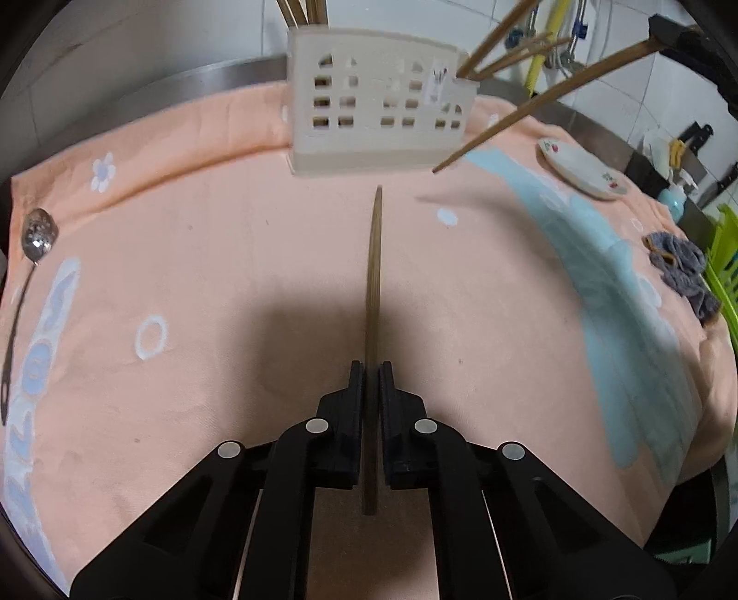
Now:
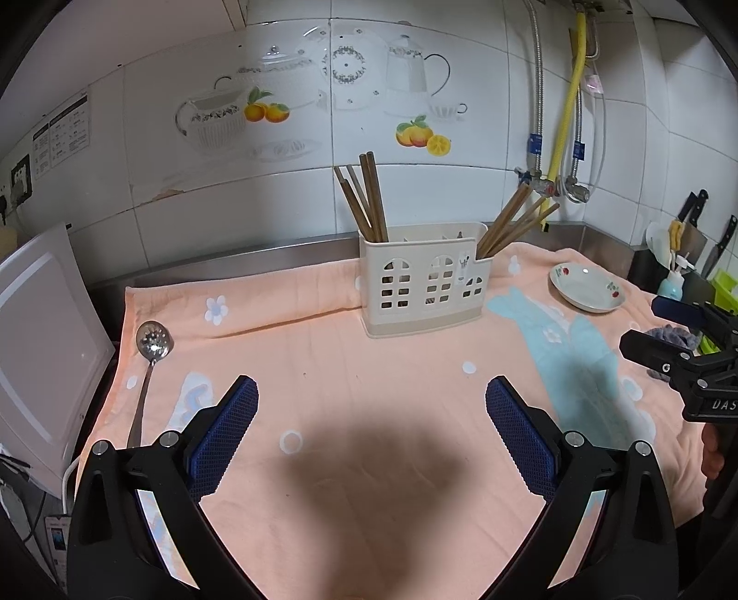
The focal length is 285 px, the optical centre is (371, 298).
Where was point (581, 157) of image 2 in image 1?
[582, 36]
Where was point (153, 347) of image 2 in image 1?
[37, 243]
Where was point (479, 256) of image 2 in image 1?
[460, 75]
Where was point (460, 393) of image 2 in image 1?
[437, 250]
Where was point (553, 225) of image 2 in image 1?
[542, 96]
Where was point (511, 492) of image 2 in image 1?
[541, 429]
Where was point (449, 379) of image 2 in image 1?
[418, 228]
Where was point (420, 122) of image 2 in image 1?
out of view
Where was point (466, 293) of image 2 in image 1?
[440, 123]
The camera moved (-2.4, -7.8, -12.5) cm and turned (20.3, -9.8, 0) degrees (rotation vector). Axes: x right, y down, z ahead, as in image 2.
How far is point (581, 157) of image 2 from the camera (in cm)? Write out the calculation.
In image 1: (582, 36)
Lens distortion: too large to triangulate
Depth by eye ≈ 42.9 cm
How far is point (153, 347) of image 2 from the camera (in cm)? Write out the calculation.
In image 1: (37, 243)
Lens distortion: too large to triangulate
Depth by eye ≈ 34.0 cm
